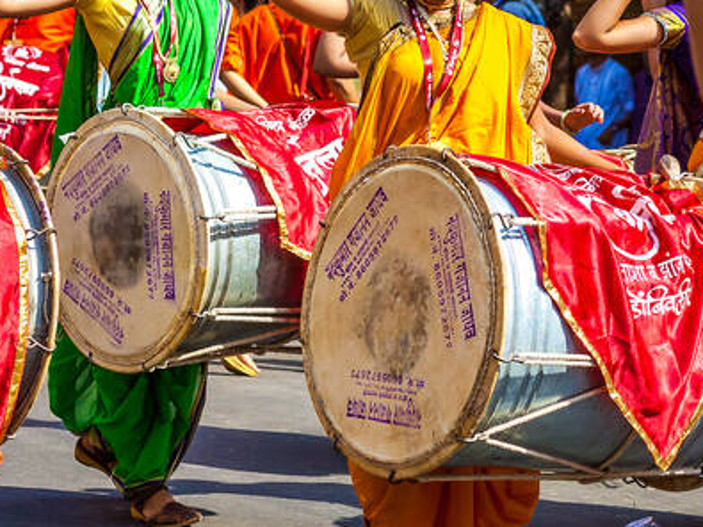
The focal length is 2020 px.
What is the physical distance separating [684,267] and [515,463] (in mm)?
627

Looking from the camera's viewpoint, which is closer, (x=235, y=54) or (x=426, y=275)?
(x=426, y=275)

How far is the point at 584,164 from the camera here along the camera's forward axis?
5577 mm

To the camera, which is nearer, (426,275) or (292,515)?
(426,275)

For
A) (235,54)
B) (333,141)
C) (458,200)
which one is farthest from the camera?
(235,54)

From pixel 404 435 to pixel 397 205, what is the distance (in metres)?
0.54

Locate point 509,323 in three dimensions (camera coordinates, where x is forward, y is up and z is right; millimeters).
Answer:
(4476, -132, 351)

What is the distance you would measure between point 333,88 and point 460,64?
3068 mm

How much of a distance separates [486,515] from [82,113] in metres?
2.24

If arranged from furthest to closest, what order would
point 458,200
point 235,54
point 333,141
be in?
point 235,54
point 333,141
point 458,200

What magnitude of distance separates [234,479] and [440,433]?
258 centimetres

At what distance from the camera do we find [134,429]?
6391 millimetres

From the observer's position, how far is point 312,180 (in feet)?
20.0

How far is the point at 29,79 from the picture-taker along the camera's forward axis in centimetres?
930

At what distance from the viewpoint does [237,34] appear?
933 cm

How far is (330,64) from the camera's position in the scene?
21.4 feet

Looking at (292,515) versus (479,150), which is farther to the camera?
(292,515)

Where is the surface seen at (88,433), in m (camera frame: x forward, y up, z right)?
(6.62, -0.55, -0.85)

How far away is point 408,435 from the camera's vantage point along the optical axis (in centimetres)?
470

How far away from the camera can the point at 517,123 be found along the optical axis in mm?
5326

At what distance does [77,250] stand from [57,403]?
575mm

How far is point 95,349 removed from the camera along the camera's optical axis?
6321mm

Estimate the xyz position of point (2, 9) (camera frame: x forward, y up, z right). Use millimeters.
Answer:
(6368, 795, -1092)
